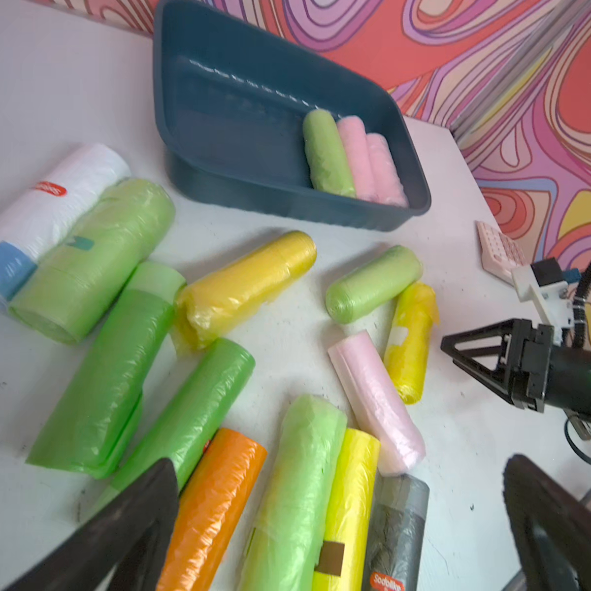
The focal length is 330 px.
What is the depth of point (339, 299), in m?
0.361
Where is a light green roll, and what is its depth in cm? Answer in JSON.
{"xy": [379, 279], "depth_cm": 39.7}
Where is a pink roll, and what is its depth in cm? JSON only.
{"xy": [379, 409], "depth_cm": 32.3}
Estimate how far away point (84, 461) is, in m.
0.201
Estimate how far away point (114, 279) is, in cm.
25.5
